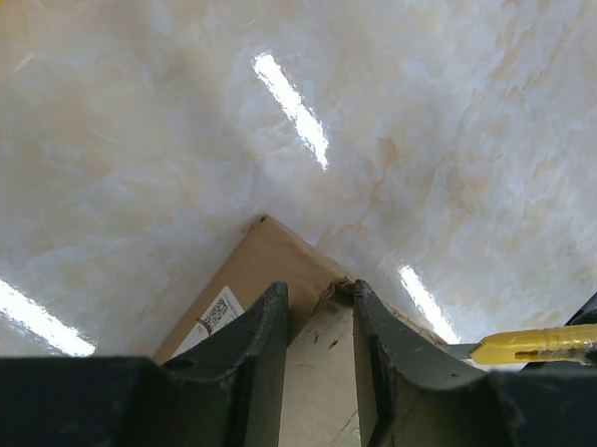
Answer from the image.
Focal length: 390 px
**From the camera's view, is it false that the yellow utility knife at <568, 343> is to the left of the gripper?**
yes

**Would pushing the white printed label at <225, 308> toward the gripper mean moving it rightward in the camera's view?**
yes

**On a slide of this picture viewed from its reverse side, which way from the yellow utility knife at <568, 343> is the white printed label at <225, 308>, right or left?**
right

